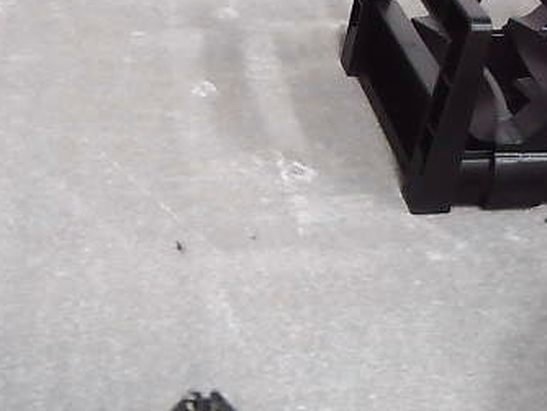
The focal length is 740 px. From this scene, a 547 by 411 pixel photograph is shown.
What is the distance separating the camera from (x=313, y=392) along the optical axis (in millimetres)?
227

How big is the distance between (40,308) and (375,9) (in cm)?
21.0

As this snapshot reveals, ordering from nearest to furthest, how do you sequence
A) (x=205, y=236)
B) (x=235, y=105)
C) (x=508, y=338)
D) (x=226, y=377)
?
(x=226, y=377), (x=508, y=338), (x=205, y=236), (x=235, y=105)

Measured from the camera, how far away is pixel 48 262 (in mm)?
255

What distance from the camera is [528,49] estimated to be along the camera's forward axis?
366 millimetres

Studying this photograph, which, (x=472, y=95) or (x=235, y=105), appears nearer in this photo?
(x=472, y=95)

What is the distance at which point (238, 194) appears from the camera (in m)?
0.298

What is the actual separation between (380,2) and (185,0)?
0.402 feet

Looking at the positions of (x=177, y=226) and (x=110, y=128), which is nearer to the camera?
(x=177, y=226)

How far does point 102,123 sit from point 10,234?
0.080m

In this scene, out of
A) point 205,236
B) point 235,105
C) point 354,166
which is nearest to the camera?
point 205,236

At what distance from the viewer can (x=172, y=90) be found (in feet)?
1.155

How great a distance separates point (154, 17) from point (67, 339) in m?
0.228

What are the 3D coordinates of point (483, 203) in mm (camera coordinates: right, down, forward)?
(83, 0, 306)

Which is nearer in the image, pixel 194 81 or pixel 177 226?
pixel 177 226

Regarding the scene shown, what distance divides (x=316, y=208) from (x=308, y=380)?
85 mm

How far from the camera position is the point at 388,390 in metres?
0.231

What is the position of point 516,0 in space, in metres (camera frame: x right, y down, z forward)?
(0.142, -0.120, 0.469)

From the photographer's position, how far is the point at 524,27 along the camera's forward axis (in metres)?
0.380

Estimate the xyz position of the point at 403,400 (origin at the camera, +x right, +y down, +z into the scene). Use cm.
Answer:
(4.0, 6.0, 22.9)

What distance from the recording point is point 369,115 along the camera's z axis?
35.4cm

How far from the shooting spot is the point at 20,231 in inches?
10.46
